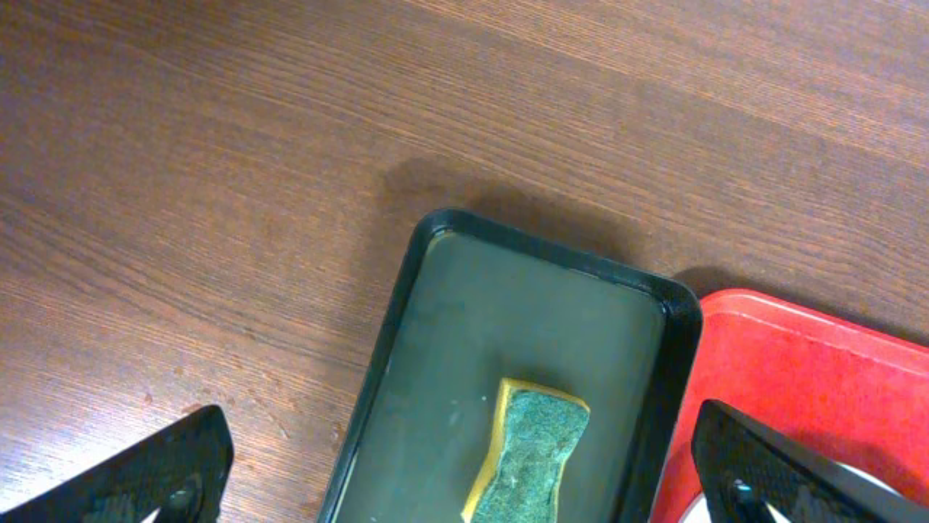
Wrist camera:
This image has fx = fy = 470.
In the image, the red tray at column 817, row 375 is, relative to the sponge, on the right.
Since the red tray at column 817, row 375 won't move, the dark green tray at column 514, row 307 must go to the right in the image to meet it.
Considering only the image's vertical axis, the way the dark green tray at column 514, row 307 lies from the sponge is up.
